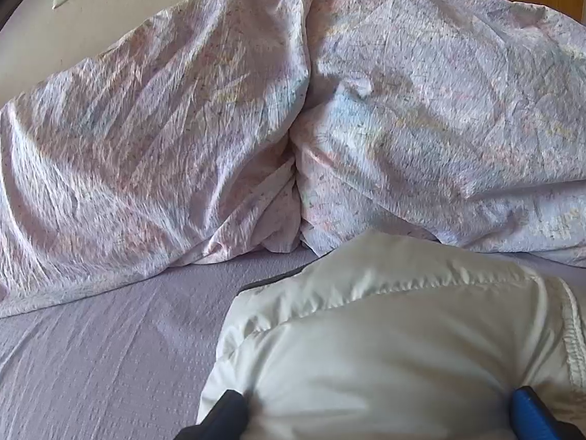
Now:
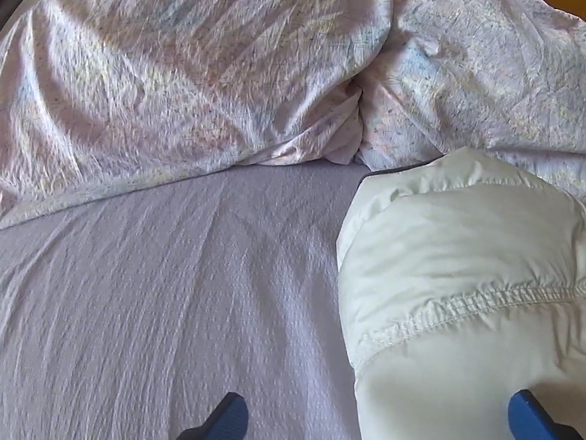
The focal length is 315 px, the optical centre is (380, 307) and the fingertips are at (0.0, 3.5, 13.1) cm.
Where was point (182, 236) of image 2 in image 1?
[108, 351]
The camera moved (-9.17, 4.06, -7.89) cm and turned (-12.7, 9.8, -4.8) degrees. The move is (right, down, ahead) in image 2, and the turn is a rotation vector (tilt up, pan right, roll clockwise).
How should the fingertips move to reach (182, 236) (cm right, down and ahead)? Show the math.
In image 1: (108, 351)
Lens distortion: too large to triangulate
Depth by eye ≈ 23.0 cm
Right of the camera ≈ -17.2 cm
Down from the camera ≈ -6.2 cm
From the fingertips = (right, down, depth) − fingertips = (-17.2, -6.2, 23.0) − (0.0, 3.5, 13.1) = (-17.2, -9.7, 9.9) cm
Between the fingers? no
